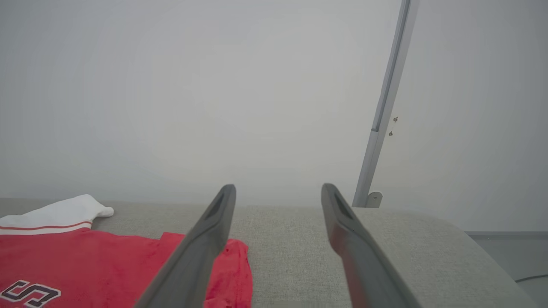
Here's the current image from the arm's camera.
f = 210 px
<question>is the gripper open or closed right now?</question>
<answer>it's open, with a clear gap between the two fingers.</answer>
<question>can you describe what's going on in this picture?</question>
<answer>a two-fingered gripper points out over a grey, fabric-looking surface with a plain pale wall behind it. a red garment with white parts and a dark-outlined mark lies at the lower left. a slanted metal pole stands at the back on the right.</answer>
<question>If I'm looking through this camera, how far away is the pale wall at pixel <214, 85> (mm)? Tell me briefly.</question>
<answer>458mm or so.</answer>
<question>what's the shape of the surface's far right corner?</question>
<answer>rounded, curving off smoothly</answer>
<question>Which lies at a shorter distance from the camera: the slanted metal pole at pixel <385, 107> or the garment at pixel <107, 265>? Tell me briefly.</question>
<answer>The garment is nearer the lens.</answer>
